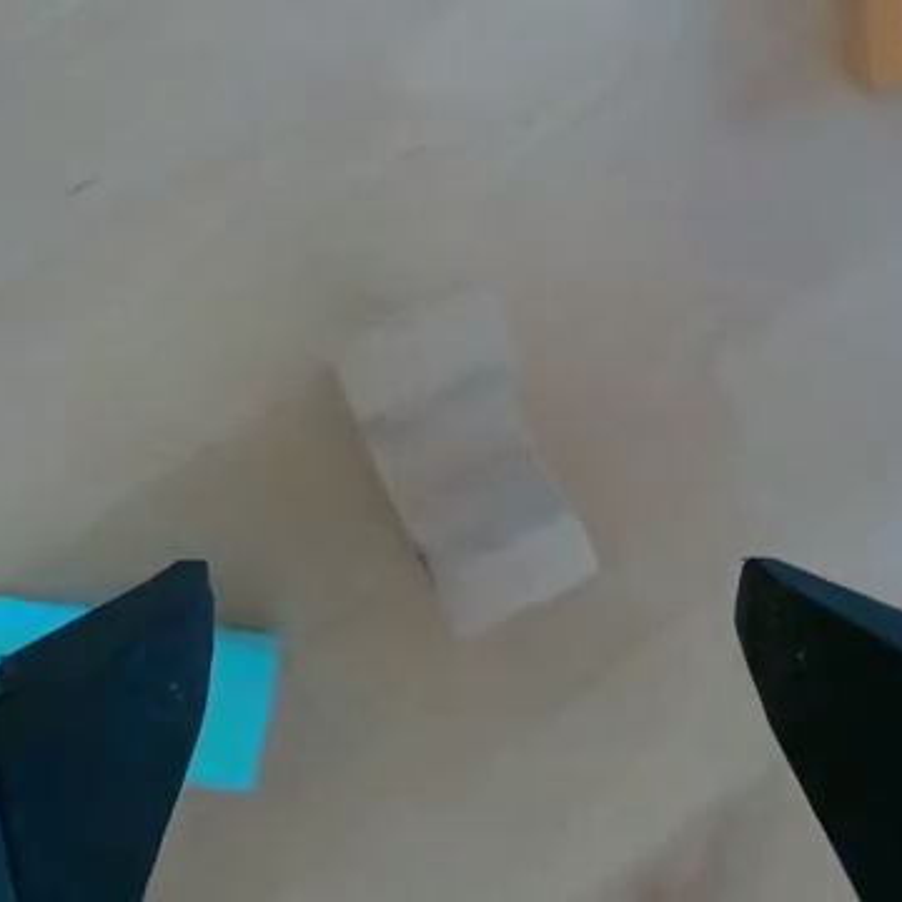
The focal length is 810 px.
Query: Ignore everything else; how wide is the pale arched wood block @ (x=467, y=489)? Tell me briefly.
Result: About 3.3 centimetres across.
Query: Looking at this photo, what's the depth of the pale arched wood block @ (x=467, y=489)? Tell me briefly.
Result: Looks like 17.7 centimetres.
Query: What's your best estimate of how long the pale arched wood block @ (x=467, y=489) is? Tell me briefly.
Result: It comes to about 7.2 centimetres.
Query: From the camera, how far is the teal block @ (x=236, y=712)? Tell me briefly.
Result: Depth: 16.6 centimetres.
